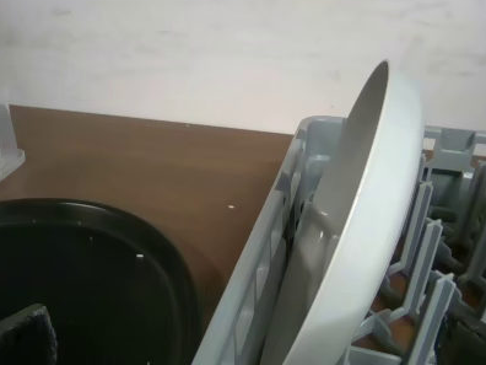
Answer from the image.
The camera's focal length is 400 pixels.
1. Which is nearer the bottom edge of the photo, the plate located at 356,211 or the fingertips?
The fingertips are nearer the bottom of the photo than the plate located at 356,211.
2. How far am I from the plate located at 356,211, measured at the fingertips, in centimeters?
The plate located at 356,211 is 6.9 centimeters away.
